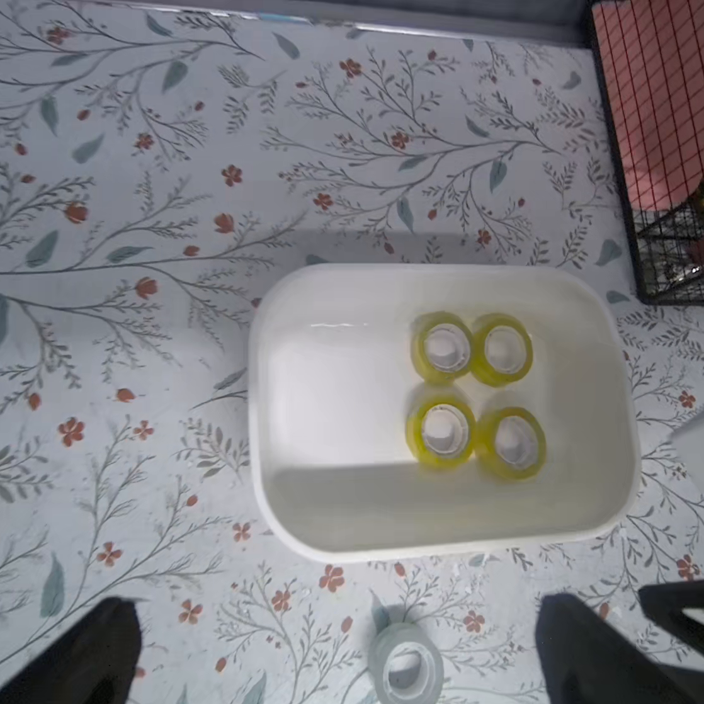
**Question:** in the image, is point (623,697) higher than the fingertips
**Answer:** no

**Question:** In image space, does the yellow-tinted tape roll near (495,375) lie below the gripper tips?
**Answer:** no

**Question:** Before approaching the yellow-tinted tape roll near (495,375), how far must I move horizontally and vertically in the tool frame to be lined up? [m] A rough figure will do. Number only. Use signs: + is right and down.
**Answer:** +0.12, +0.06

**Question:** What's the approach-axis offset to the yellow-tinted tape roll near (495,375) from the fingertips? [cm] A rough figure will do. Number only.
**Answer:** 22

